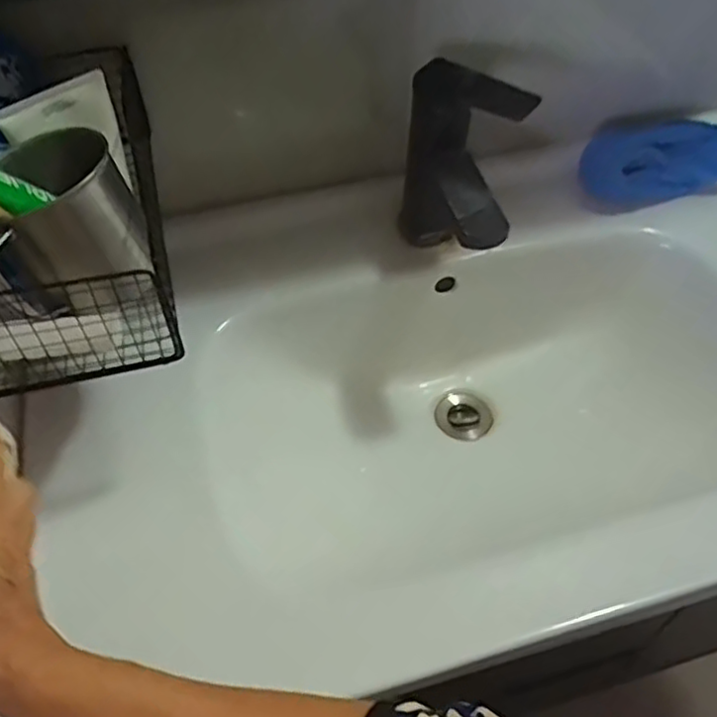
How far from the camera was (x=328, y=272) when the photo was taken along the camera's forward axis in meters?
0.676

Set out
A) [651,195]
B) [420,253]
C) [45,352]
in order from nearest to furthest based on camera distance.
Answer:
[45,352] < [420,253] < [651,195]

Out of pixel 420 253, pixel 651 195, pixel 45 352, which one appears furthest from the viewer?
pixel 651 195

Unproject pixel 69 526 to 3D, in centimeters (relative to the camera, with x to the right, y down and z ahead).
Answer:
(-21.2, 12.3, 50.0)

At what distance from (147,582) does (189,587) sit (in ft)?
0.101

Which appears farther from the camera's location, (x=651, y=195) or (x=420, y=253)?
(x=651, y=195)

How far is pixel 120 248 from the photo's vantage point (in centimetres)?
44.7

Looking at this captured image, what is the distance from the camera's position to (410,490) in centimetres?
68.3

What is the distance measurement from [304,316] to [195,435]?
181mm

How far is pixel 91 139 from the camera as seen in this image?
0.426 meters

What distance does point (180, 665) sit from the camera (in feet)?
1.580

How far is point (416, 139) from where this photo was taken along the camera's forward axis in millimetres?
604

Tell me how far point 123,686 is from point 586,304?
564mm

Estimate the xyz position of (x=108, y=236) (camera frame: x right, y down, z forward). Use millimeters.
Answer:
(-162, -79, 441)

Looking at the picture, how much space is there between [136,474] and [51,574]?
0.291ft

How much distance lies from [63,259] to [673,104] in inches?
33.53

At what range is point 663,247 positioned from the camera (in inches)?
27.41

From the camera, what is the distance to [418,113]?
591 mm

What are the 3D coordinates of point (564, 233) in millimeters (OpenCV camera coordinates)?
(219, -133, 724)

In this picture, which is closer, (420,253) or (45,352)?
(45,352)

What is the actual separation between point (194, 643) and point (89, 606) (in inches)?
3.10

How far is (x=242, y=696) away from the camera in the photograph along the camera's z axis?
312 mm
